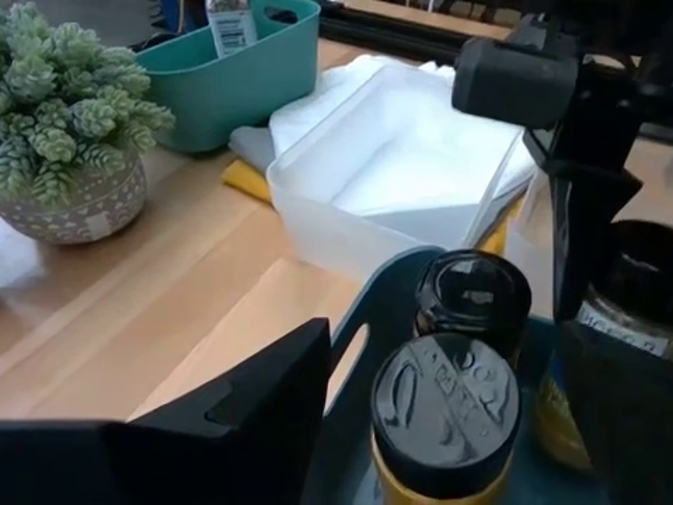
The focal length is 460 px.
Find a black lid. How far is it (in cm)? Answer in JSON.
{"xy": [445, 387], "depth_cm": 13.5}
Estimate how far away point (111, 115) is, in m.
0.263
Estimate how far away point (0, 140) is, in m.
0.253
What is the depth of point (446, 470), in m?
0.119
